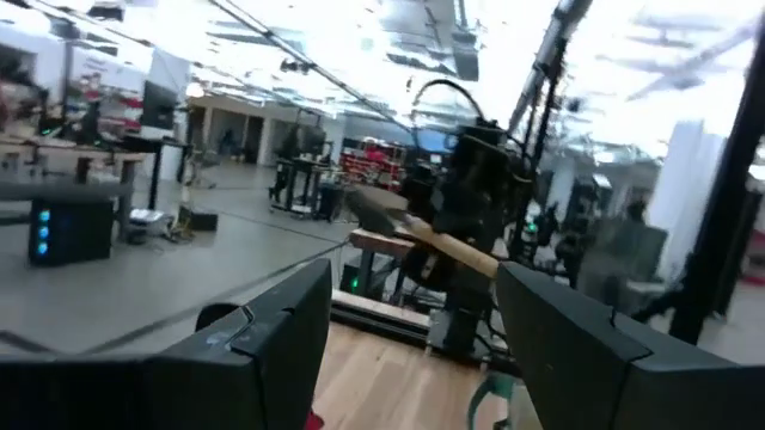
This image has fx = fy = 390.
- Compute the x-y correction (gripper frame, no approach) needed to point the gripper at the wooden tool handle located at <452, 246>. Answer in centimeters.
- Move the gripper 6.3 cm right and 12.0 cm down.
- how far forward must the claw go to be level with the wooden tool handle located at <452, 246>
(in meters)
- About 0.294 m along the axis.
